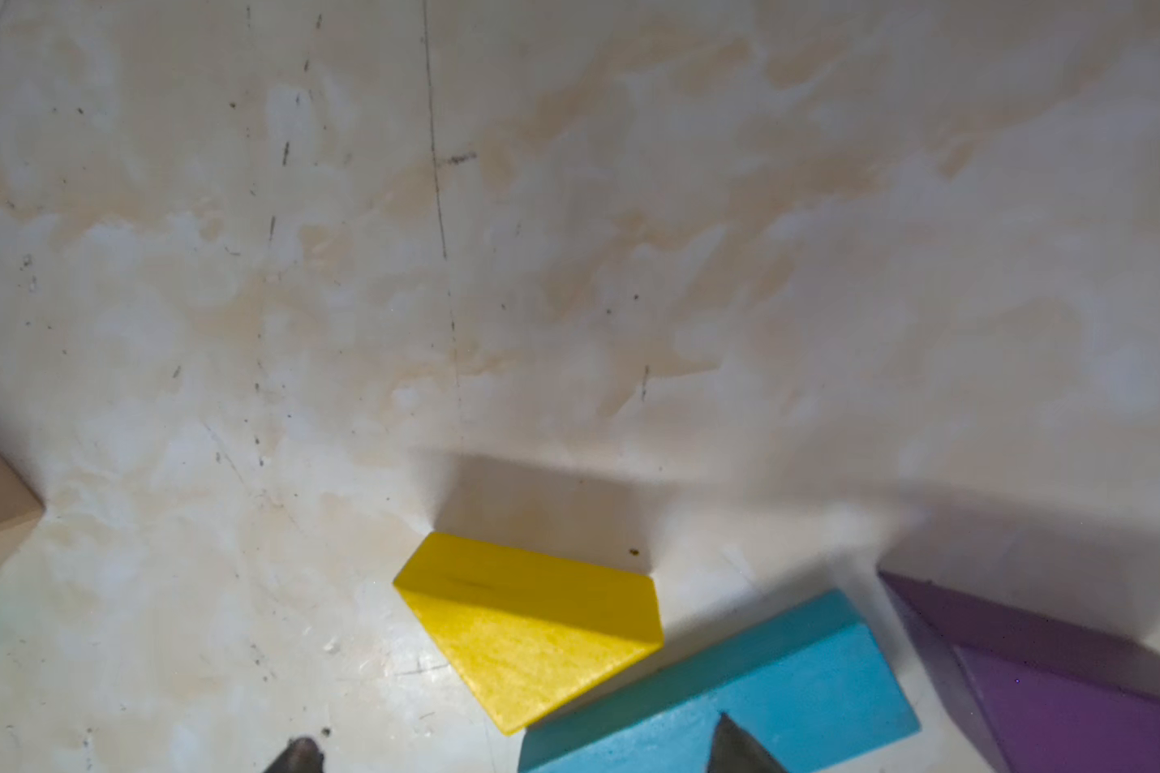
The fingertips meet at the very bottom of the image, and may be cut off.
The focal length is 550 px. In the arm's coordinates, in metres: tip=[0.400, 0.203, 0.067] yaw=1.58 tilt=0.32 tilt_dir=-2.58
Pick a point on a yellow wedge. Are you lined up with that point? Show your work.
Yellow wedge: pixel (533, 636)
Where the gripper would land: (541, 689)
Error right in the picture ≈ -0.002 m
Error up in the picture ≈ 0.011 m
Picture right, in the arm's axes = (cos(yaw), sin(yaw)) = (cos(1.58), sin(1.58)) = (-0.009, 1.000)
Picture up, in the arm's axes = (-sin(yaw), cos(yaw)) = (-1.000, -0.009)
Move = error right * picture right + error up * picture up = -0.002 * (-0.009, 1.000) + 0.011 * (-1.000, -0.009) = (-0.011, -0.002) m
Goal = tip + move = (0.400, 0.203) + (-0.011, -0.002) = (0.389, 0.201) m
Distance to move = sqrt((-0.011)^2 + (-0.002)^2) = 0.011 m
Lined up (within 0.02 m)? 0.011 < 0.02, so yes
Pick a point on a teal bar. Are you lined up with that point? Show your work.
Teal bar: pixel (809, 684)
Where the gripper would land: (541, 689)
Error right in the picture ≈ 0.059 m
Error up in the picture ≈ -0.003 m
Picture right, in the arm's axes = (cos(yaw), sin(yaw)) = (cos(1.58), sin(1.58)) = (-0.009, 1.000)
Picture up, in the arm's axes = (-sin(yaw), cos(yaw)) = (-1.000, -0.009)
Move = error right * picture right + error up * picture up = 0.059 * (-0.009, 1.000) + (-0.003) * (-1.000, -0.009) = (0.002, 0.059) m
Goal = tip + move = (0.400, 0.203) + (0.002, 0.059) = (0.402, 0.262) m
Distance to move = sqrt(0.002^2 + 0.059^2) = 0.059 m
Lined up (within 0.02 m)? 0.059 >= 0.02, so no
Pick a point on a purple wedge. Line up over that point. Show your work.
Purple wedge: pixel (1089, 725)
Where the gripper would land: (541, 689)
Error right in the picture ≈ 0.104 m
Error up in the picture ≈ 0.002 m
Picture right, in the arm's axes = (cos(yaw), sin(yaw)) = (cos(1.58), sin(1.58)) = (-0.009, 1.000)
Picture up, in the arm's axes = (-sin(yaw), cos(yaw)) = (-1.000, -0.009)
Move = error right * picture right + error up * picture up = 0.104 * (-0.009, 1.000) + 0.002 * (-1.000, -0.009) = (-0.003, 0.104) m
Goal = tip + move = (0.400, 0.203) + (-0.003, 0.104) = (0.397, 0.307) m
Distance to move = sqrt((-0.003)^2 + 0.104^2) = 0.104 m
Lined up before the move (within 0.02 m)? 0.104 >= 0.02, so no
